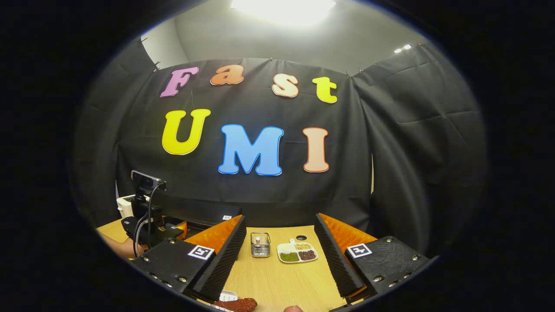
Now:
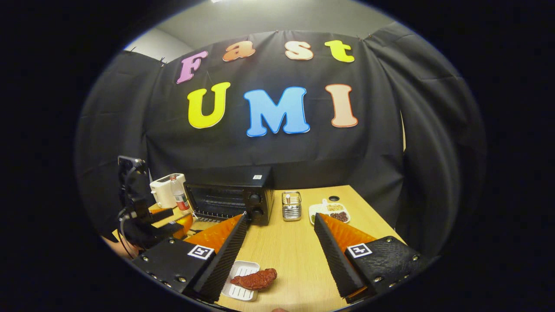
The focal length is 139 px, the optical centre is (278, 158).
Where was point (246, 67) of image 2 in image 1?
[231, 96]
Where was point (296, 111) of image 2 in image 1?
[270, 153]
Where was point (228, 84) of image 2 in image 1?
[208, 112]
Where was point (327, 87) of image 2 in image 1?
[304, 130]
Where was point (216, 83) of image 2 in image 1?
[197, 108]
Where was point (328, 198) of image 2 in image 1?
[296, 238]
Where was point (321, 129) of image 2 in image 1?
[293, 173]
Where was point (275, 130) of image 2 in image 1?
[247, 170]
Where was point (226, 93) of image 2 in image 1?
[204, 121]
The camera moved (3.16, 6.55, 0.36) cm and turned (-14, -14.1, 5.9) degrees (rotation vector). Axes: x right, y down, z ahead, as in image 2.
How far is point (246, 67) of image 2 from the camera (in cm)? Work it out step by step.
Same point in image 1: (231, 96)
Lens distortion: too large to triangulate
Estimated depth ≈ 68.0 cm
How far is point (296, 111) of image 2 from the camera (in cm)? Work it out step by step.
Same point in image 1: (270, 153)
Lens distortion: too large to triangulate
Estimated depth ≈ 70.9 cm
